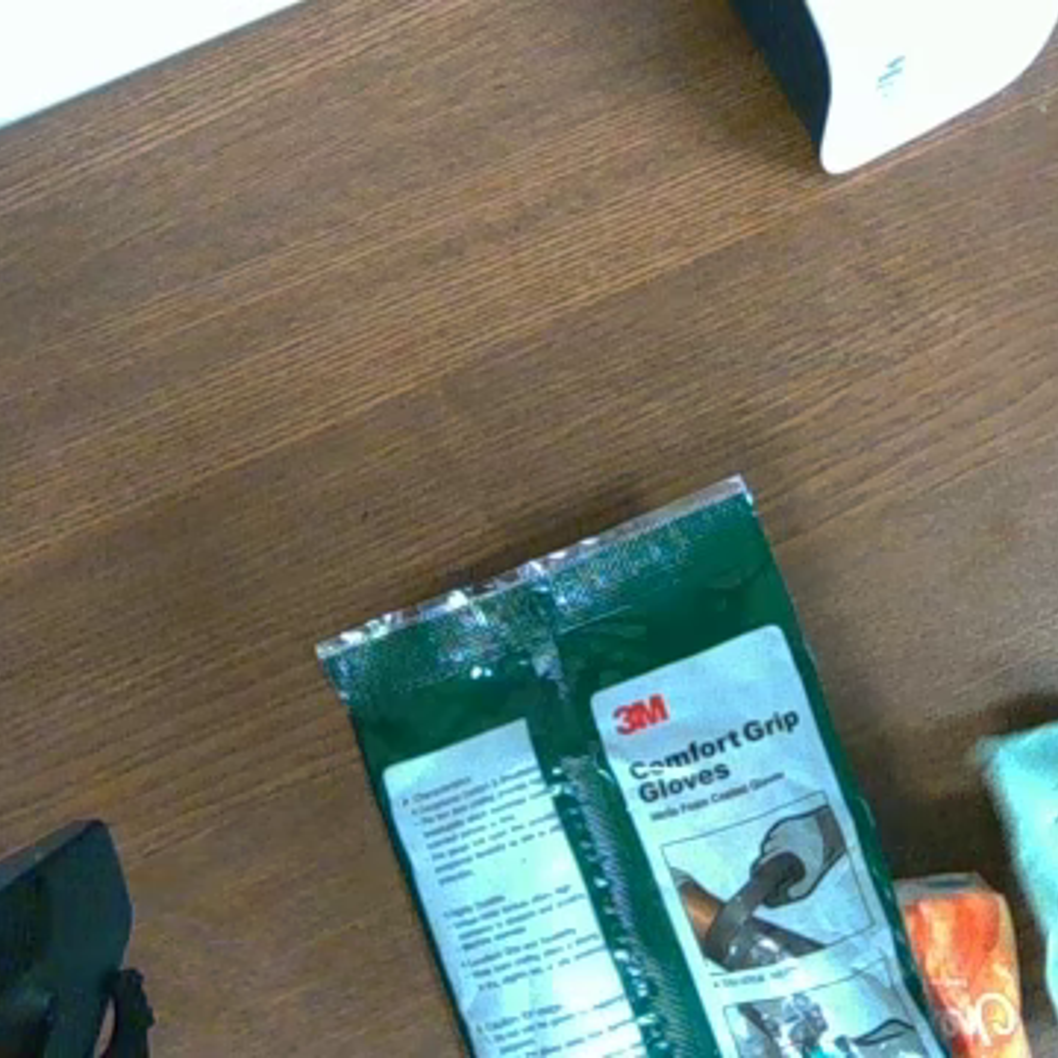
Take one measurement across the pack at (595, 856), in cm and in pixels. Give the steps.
Real size ≈ 13.2 cm
Endpoints: (423, 922), (844, 763)
Apparent size = √((844 - 423)² + (922 - 763)²) = 450 px
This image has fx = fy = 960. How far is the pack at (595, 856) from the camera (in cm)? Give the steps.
Depth = focal length · real size / apparent size = 960 · 13.2 / 450 = 28.2 cm
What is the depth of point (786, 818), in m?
0.27
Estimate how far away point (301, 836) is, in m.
0.30
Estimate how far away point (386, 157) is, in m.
0.33
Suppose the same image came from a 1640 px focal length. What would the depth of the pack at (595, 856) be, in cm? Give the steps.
Depth = focal length · real size / apparent size = 1640 · 13.2 / 450 = 48.1 cm
